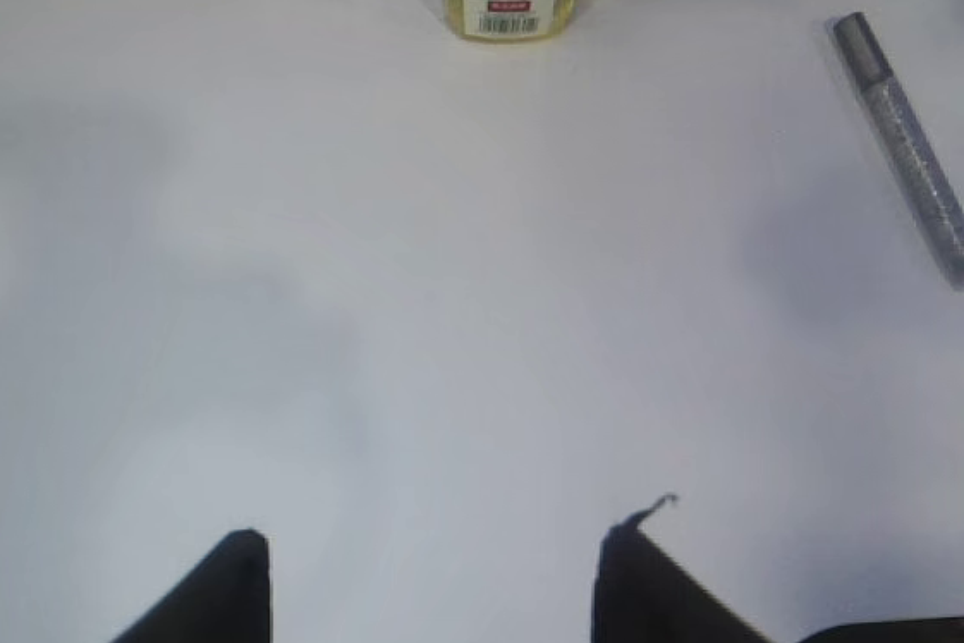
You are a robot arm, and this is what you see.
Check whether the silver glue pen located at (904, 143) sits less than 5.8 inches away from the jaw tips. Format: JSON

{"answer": false}

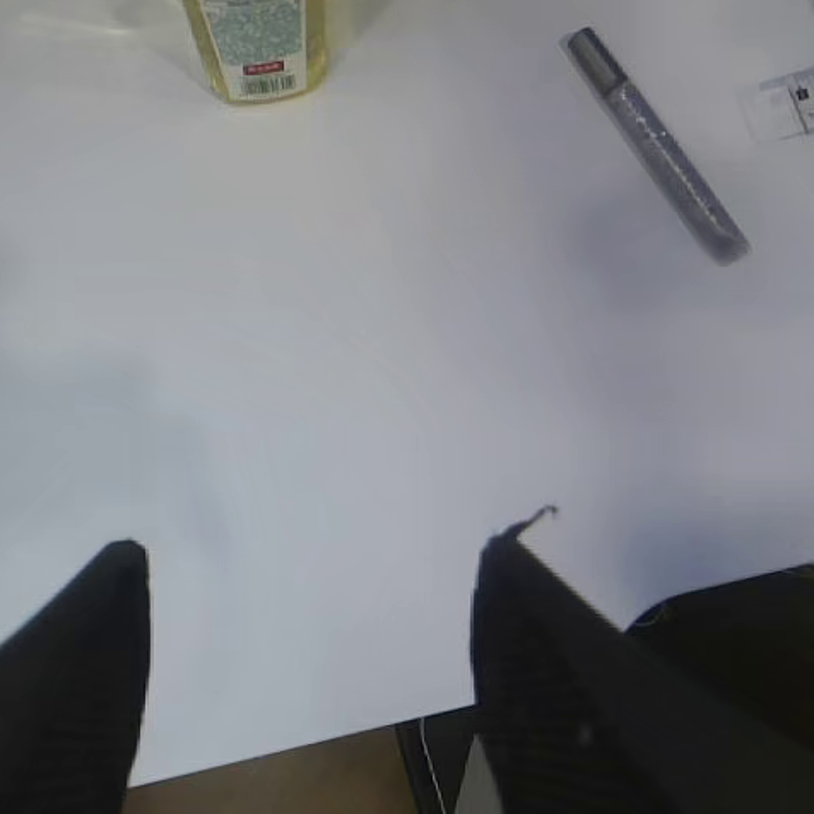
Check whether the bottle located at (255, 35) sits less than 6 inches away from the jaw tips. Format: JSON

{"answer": false}

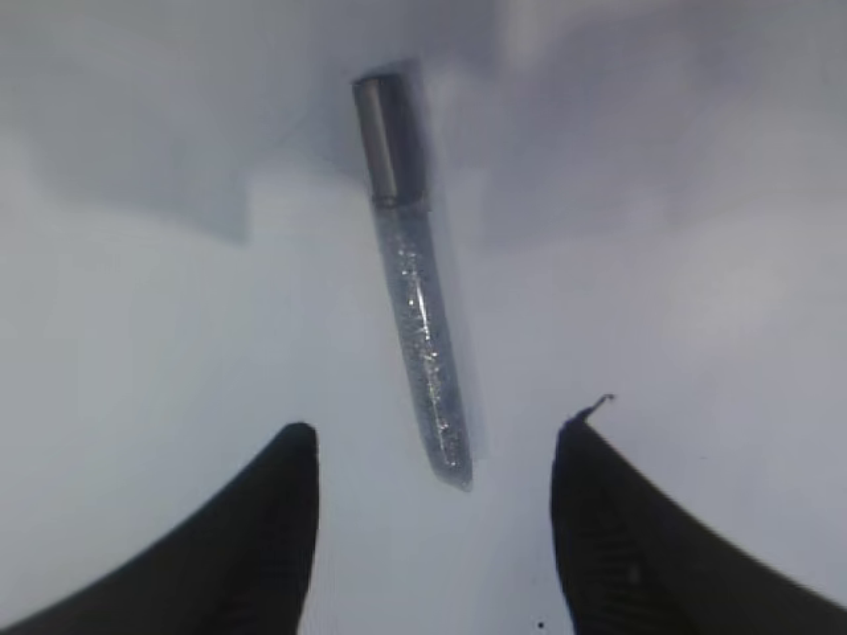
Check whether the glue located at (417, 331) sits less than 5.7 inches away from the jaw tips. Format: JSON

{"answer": true}

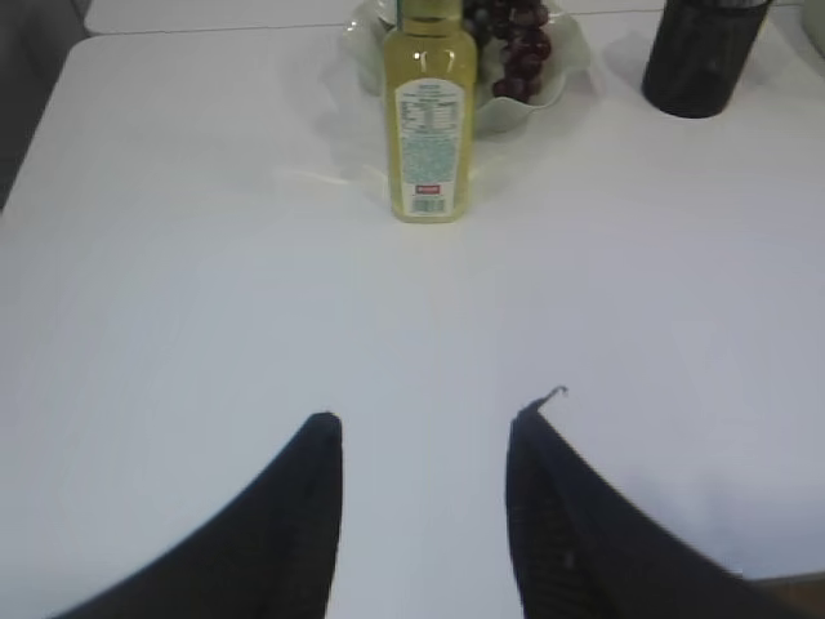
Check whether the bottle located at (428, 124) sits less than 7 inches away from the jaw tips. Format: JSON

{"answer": false}

